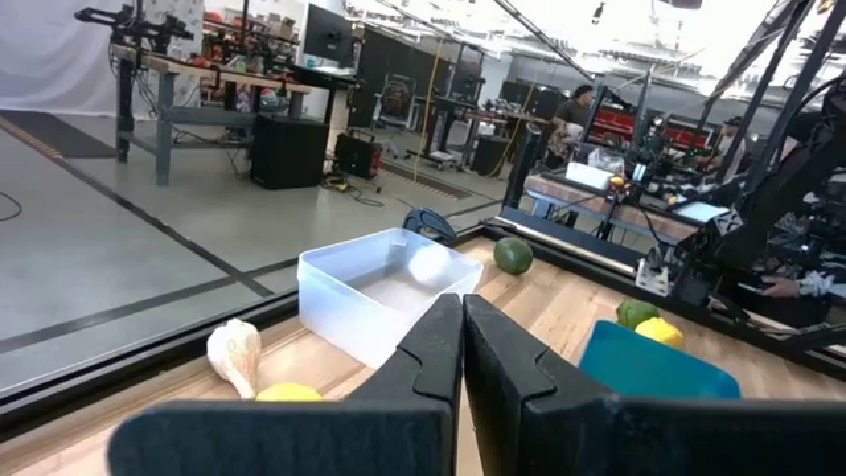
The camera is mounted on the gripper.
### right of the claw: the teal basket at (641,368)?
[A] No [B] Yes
B

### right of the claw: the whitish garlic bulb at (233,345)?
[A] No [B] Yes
A

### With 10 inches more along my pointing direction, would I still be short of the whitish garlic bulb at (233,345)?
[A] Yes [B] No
B

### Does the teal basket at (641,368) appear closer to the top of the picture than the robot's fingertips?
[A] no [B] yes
A

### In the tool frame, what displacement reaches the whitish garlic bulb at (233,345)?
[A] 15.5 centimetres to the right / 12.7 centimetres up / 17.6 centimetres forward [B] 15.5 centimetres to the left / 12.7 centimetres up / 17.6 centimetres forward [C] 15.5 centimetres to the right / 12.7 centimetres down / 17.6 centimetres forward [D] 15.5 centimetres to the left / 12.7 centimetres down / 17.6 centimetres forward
D

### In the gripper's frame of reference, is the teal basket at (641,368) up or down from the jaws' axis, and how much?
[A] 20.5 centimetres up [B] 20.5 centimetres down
B

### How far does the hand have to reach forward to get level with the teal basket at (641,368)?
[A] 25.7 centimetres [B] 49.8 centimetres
A

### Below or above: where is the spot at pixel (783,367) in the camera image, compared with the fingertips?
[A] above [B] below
B

